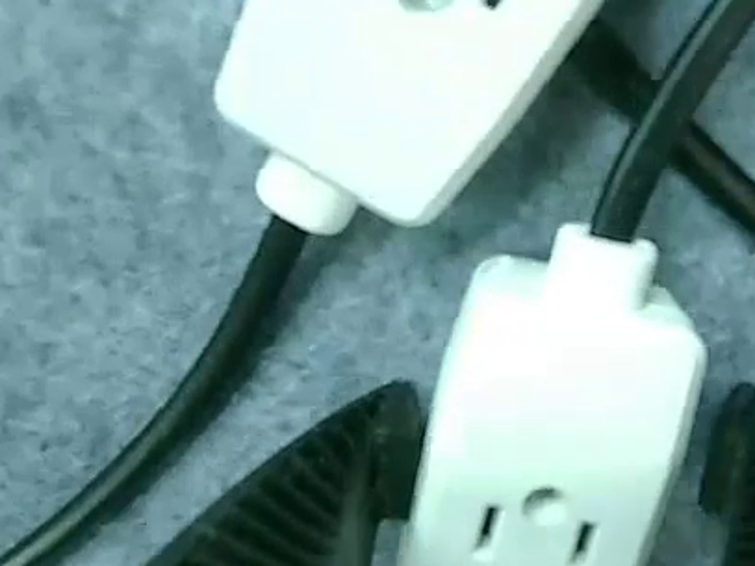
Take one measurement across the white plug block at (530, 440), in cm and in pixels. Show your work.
Actual size: about 3.4 cm
Endpoints: (432, 417), (675, 475)
Apparent size = sqrt((675 - 432)^2 + (475 - 417)^2) = 250 px
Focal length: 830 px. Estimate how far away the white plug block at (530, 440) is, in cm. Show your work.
Depth = focal length * actual size / apparent size = 830 * 3.4 / 250 = 11.3 cm
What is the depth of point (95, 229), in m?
0.14
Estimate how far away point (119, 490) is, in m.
0.14
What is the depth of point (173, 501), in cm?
14.7
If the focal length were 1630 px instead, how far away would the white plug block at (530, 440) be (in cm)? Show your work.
Depth = focal length * actual size / apparent size = 1630 * 3.4 / 250 = 22.2 cm
